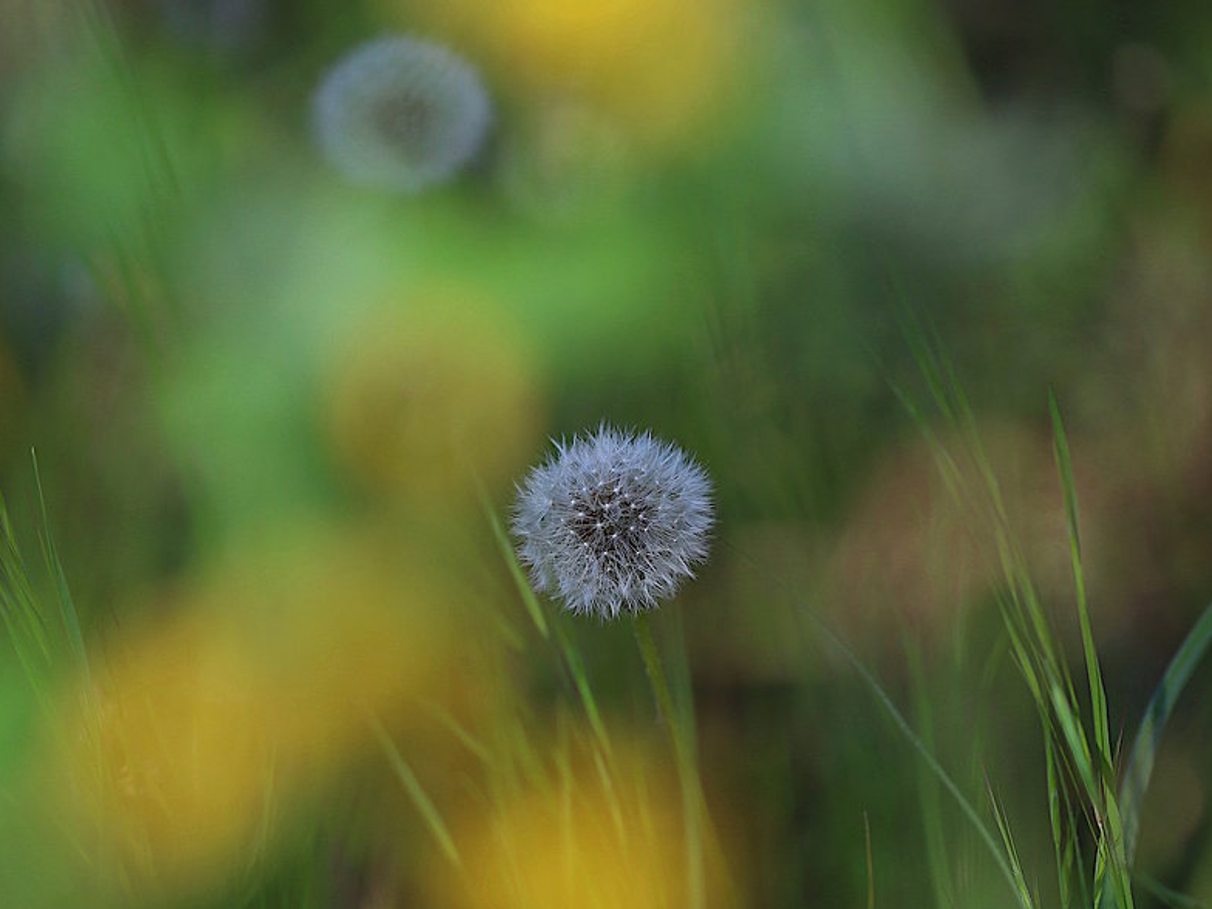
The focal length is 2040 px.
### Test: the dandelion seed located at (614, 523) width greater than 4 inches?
No.

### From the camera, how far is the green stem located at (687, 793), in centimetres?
Around 41.9 centimetres.

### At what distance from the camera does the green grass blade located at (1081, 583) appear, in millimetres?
The depth is 382 millimetres.

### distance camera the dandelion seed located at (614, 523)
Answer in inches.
The camera is 15.8 inches from the dandelion seed located at (614, 523).

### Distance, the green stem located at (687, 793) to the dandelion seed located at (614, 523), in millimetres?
roughly 60 millimetres

